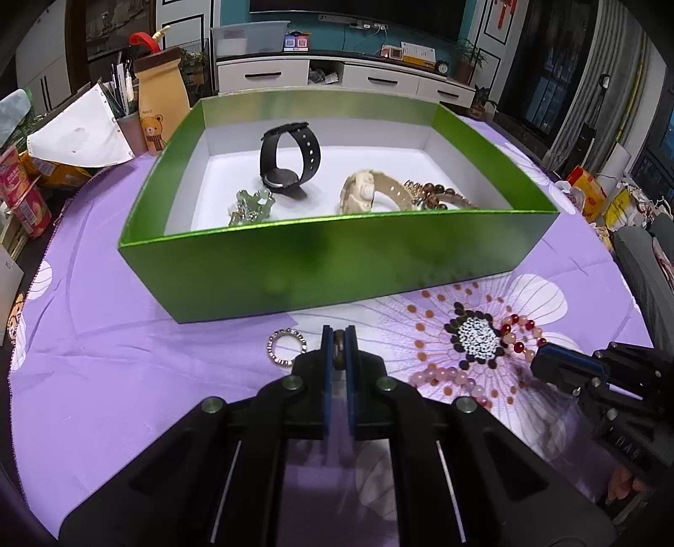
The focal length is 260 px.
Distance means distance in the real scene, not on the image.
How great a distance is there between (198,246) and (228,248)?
0.50 inches

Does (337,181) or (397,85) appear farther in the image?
(397,85)

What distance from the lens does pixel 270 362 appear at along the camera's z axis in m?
0.133

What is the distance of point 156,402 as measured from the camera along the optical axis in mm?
105

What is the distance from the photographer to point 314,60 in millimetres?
1327

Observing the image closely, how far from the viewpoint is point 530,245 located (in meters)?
0.167

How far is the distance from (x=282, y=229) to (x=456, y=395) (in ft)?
0.441

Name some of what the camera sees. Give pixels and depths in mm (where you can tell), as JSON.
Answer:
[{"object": "green box", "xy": [337, 256], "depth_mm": 120}, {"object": "white TV cabinet", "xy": [346, 75], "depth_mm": 1418}, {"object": "purple floral tablecloth", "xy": [126, 358], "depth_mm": 115}, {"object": "small ring", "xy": [338, 345]}, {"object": "bear bottle", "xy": [157, 105], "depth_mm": 206}, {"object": "black watch", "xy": [286, 155], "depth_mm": 258}]

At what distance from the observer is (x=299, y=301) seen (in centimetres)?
14.5

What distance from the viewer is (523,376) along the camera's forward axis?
5.43 inches

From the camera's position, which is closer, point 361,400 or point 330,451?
point 361,400

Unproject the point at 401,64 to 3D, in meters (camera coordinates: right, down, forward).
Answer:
(0.476, -1.494, 1.431)

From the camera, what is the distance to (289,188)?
22.0 cm

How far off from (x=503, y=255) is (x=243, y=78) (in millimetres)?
1776

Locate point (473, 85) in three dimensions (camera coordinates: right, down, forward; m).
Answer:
(1.325, -1.762, 1.784)

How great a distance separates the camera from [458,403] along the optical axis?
0.213 feet

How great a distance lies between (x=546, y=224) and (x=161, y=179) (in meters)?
0.266

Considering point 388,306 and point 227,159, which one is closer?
point 388,306
